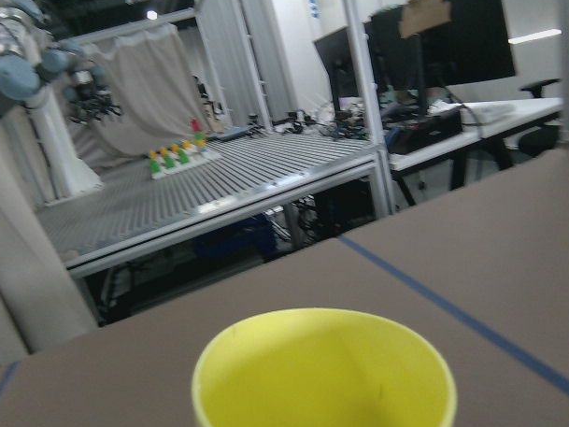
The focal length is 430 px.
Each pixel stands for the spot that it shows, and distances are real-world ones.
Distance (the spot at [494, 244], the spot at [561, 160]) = 11.5 inches
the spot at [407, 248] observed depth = 20.8 inches
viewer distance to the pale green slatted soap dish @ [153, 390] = no pale green slatted soap dish in this image
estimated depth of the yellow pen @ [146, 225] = not in view
